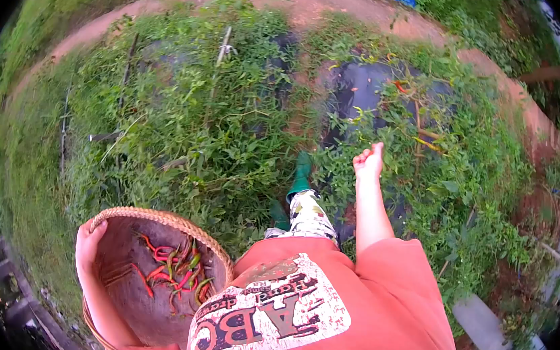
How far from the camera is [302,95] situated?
1104 millimetres

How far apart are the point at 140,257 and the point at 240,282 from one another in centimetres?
39.8

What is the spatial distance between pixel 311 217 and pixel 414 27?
1455 millimetres

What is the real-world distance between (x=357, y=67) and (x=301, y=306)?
3.692 feet

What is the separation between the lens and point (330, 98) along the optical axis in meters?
1.10

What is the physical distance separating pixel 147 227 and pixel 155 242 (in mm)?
45

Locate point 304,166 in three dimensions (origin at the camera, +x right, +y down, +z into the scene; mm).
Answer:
(137, -47, 1163)

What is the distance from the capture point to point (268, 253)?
1.460 feet

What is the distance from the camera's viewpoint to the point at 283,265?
312 mm

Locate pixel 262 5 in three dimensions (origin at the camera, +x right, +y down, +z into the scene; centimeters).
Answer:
(-10.8, -103.1, 95.0)

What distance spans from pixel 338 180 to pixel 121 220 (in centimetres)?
74.9

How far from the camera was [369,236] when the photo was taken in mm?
383

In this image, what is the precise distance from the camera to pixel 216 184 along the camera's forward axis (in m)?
0.64

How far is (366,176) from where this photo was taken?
0.46 metres

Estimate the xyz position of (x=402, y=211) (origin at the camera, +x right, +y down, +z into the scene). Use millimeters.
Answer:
(681, 201, 997)

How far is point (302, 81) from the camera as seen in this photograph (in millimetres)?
1100

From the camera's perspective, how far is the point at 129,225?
42.5 centimetres

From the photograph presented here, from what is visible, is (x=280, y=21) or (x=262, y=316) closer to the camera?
(x=262, y=316)

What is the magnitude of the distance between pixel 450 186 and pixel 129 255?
776 millimetres
